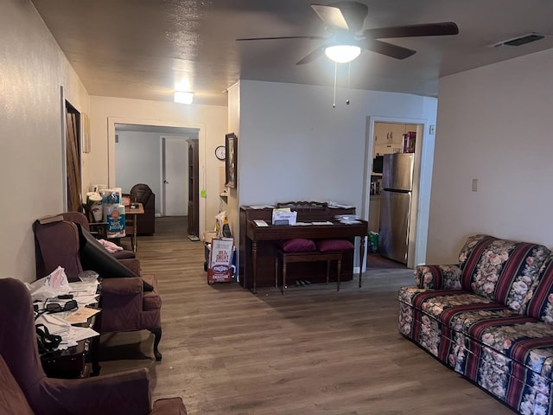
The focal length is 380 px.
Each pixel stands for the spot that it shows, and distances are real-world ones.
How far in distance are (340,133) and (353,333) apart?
2.52 meters

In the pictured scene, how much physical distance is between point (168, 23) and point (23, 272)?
1.83 m

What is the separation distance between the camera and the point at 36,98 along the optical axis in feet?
8.31

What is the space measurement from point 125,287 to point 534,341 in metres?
2.58

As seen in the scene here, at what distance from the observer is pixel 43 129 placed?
2.71 metres

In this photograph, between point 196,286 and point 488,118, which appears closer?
point 488,118

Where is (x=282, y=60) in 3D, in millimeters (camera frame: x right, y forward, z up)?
(58, 3467, 1327)

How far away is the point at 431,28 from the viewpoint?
205 cm

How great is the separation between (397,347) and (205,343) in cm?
153

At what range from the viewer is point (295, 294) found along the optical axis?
14.1 feet

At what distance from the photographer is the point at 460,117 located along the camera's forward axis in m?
3.83

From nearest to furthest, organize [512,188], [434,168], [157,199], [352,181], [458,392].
1. [458,392]
2. [512,188]
3. [434,168]
4. [352,181]
5. [157,199]

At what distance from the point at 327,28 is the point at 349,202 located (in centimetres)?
278

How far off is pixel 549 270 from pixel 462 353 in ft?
2.65

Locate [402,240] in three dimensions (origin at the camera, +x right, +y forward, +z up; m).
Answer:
(1.82, 5.56, -0.48)

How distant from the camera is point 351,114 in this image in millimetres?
4820

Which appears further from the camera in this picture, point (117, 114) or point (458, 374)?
point (117, 114)

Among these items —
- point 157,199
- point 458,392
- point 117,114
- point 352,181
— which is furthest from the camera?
point 157,199

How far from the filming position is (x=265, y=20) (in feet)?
8.20

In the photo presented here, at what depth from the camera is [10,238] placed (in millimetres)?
2059

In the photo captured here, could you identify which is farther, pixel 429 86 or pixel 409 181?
pixel 409 181

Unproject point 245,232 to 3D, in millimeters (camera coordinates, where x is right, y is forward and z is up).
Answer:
(-353, 4430, -284)

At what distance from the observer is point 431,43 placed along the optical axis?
2.92 metres
